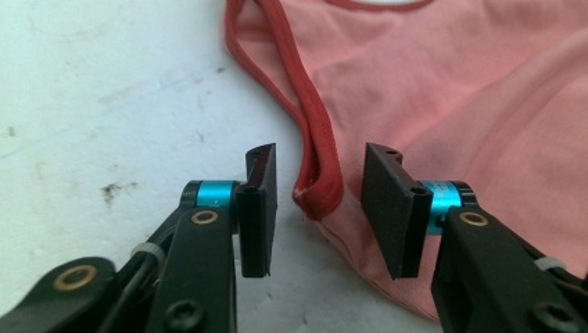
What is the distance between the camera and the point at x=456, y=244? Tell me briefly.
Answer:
Roughly 67 millimetres from the viewpoint.
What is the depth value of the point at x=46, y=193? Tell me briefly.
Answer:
It's about 115 millimetres away.
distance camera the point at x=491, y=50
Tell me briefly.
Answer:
Estimated at 167 millimetres.
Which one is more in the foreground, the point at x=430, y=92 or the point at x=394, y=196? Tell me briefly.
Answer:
The point at x=394, y=196, it seems.
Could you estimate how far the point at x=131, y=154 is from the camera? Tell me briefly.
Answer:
Its depth is about 125 millimetres.
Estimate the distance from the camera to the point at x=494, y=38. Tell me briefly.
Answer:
The camera is 171 millimetres from the point at x=494, y=38.
